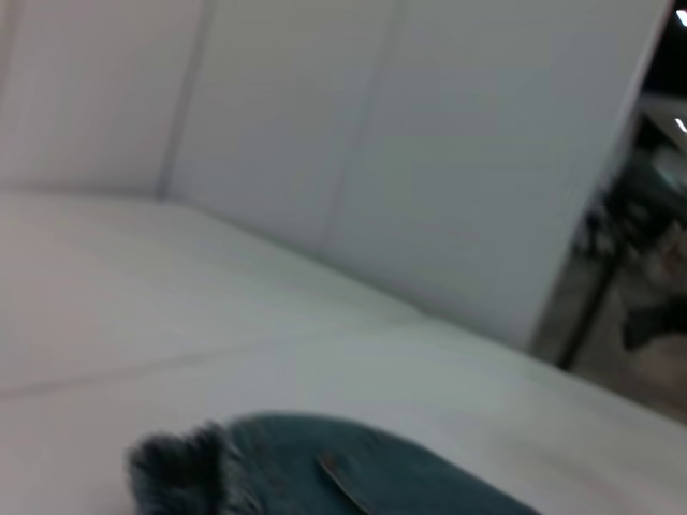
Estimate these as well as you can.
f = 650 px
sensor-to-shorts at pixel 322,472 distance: 16.1 inches
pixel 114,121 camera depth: 43.5 inches
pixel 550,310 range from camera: 36.7 inches
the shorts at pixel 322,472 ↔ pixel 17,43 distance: 31.9 inches
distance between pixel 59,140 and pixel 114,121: 4.0 inches
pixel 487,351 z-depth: 33.1 inches
